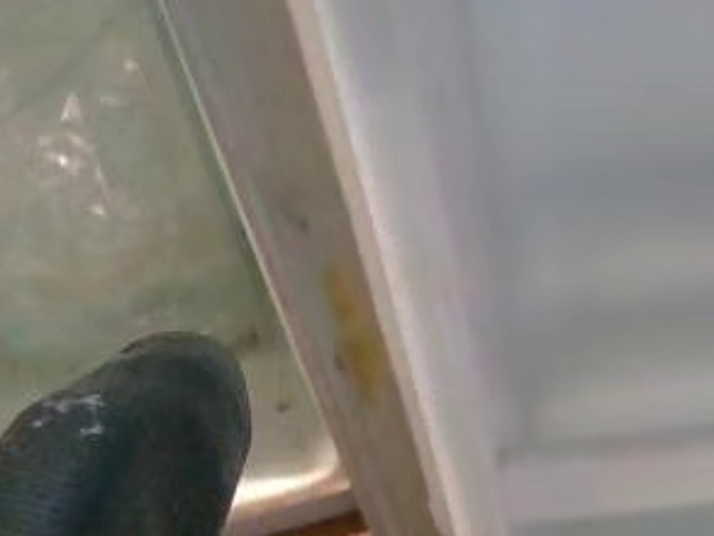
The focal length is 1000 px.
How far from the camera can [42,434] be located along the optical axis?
0.075 m

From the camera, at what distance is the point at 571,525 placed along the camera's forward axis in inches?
9.46

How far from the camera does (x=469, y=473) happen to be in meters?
0.225

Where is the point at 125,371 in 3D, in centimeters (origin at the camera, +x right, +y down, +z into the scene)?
(-1.9, 0.9, 8.6)

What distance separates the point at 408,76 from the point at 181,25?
11.0 cm

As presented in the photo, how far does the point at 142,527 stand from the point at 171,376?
1.7cm

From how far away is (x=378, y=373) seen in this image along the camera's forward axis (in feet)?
1.079

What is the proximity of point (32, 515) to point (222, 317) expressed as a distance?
1.415 feet

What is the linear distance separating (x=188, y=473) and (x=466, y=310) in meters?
0.114

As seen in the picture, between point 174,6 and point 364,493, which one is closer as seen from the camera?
point 174,6

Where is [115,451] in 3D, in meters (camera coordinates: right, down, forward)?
(-0.017, 0.013, 0.074)

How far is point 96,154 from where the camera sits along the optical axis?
426 millimetres

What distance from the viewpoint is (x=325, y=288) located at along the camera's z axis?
0.304m

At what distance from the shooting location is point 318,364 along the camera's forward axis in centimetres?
33.2

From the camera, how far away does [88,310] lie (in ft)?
1.576

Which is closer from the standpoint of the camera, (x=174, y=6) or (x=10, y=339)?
(x=174, y=6)

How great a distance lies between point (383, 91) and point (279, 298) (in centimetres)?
16.5

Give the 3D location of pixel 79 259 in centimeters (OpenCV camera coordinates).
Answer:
(-12.0, -0.3, 46.0)

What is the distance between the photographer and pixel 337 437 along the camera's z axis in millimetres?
360

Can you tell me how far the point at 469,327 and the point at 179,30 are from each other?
0.111 m
